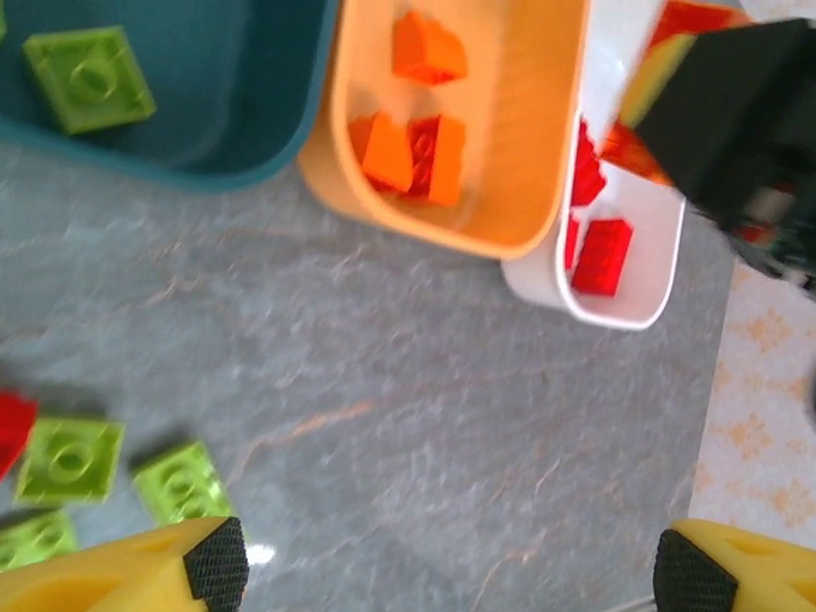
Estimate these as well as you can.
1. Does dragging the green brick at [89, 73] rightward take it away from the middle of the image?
no
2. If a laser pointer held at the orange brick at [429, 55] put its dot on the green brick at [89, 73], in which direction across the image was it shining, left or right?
left
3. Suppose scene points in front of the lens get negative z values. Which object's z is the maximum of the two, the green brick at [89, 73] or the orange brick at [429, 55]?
the green brick
